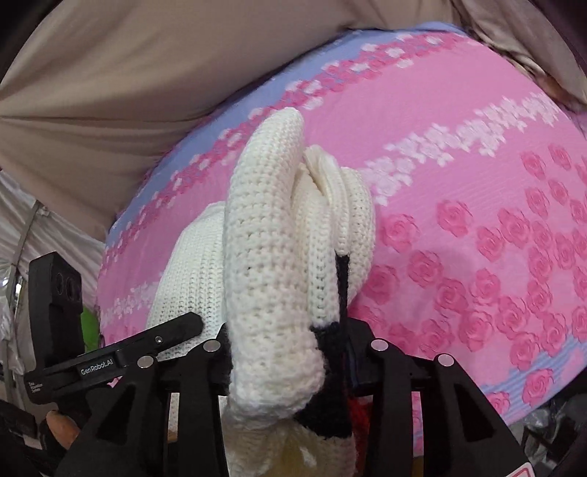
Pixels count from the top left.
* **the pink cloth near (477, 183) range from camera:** 17.2 centimeters
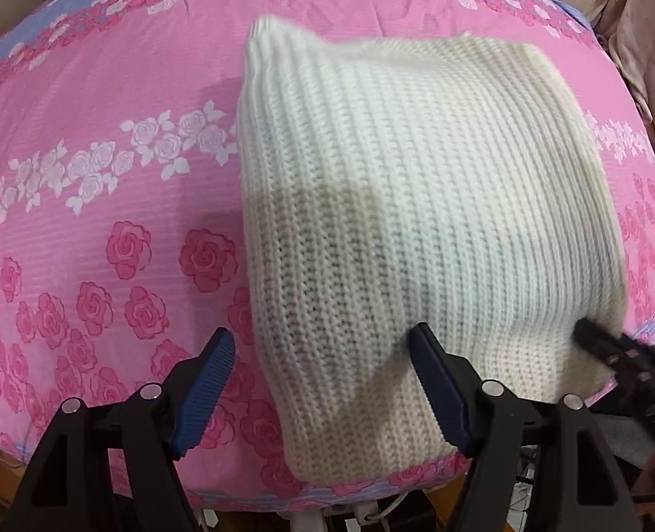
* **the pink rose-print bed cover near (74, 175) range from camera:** 17.1 centimeters
